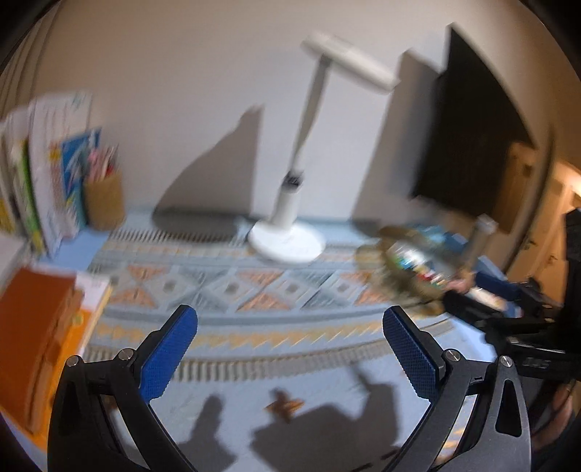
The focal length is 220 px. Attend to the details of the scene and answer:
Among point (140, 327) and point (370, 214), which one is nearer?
point (140, 327)

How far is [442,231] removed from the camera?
2.044ft

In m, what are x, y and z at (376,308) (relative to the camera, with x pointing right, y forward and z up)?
(0.157, 0.361, -0.116)

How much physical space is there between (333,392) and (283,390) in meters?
0.06

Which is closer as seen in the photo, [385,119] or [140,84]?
[140,84]

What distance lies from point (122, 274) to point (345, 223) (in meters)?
0.55

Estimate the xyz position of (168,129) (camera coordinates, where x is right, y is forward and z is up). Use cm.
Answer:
(-25.0, 37.9, 23.7)

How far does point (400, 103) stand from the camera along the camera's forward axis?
1.453ft

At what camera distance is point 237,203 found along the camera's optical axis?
0.51 meters

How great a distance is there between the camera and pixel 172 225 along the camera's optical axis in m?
0.44

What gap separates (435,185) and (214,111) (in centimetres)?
55.8

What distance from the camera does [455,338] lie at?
312 mm

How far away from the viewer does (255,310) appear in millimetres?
309

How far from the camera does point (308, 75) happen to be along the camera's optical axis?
0.38m

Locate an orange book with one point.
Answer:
(33, 327)

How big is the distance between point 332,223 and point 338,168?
15.1cm

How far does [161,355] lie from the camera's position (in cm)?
7.0
